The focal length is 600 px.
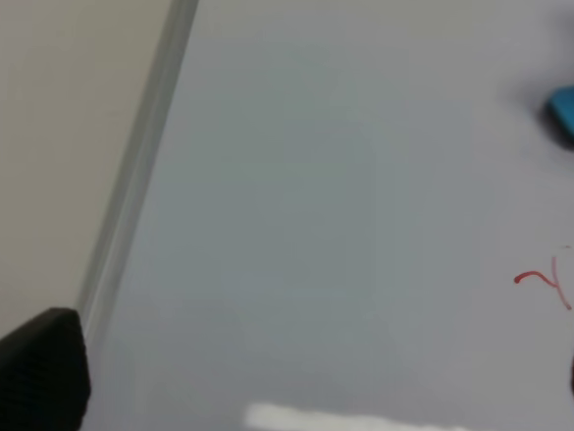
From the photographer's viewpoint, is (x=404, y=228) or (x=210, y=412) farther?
(x=404, y=228)

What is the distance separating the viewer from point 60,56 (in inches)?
21.02

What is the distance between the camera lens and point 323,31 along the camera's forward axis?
1.789 ft

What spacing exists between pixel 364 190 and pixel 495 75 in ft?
0.56

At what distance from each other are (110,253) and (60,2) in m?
0.30

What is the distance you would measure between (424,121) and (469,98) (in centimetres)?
4.8

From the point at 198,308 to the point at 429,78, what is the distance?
28.3 centimetres

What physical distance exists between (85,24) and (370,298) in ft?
1.23

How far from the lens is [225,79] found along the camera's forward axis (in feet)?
1.69

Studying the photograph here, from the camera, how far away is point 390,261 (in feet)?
1.38

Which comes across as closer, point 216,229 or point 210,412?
point 210,412

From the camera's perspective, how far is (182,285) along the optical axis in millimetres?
402

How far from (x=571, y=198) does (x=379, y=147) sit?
15.0 centimetres

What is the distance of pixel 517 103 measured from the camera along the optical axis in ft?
1.67

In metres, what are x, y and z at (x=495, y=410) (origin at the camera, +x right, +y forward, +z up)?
(0.124, 0.360, -0.116)

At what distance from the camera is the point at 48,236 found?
42.4cm

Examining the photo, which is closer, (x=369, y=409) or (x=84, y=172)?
(x=369, y=409)

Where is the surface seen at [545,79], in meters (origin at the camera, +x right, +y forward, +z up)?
(0.223, 0.520, 0.118)

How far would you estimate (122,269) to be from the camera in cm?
40.8

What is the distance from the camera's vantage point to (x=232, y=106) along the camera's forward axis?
49.8cm

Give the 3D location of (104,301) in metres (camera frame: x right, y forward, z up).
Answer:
(-0.119, 0.393, -0.056)
